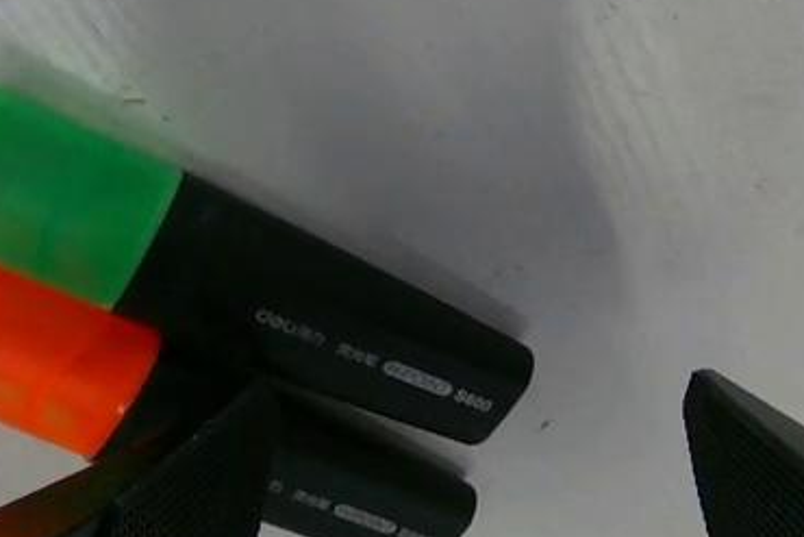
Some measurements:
If the gripper must move toward the orange cap @ column 24, row 355, should it shift right or left in the camera image?
=> Left.
Compared with the spot now at the image centre, does the orange cap @ column 24, row 355 slip out of the picture earlier or later when the camera turns left?
=> Later.
